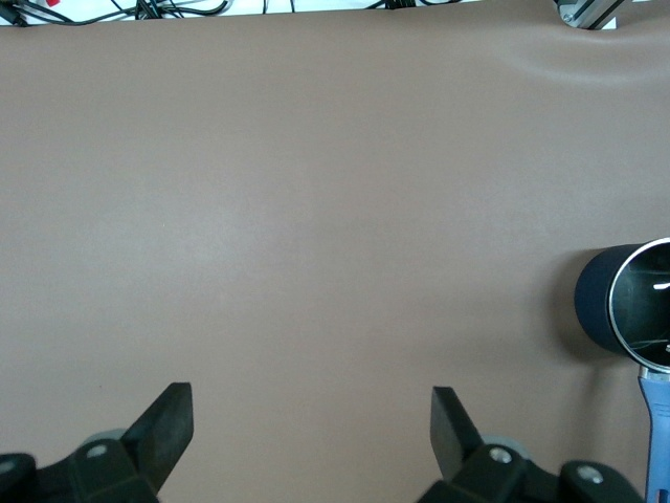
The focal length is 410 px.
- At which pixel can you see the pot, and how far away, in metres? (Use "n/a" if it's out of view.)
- (597,304), 0.528 m
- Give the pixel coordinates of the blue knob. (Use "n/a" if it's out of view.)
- n/a
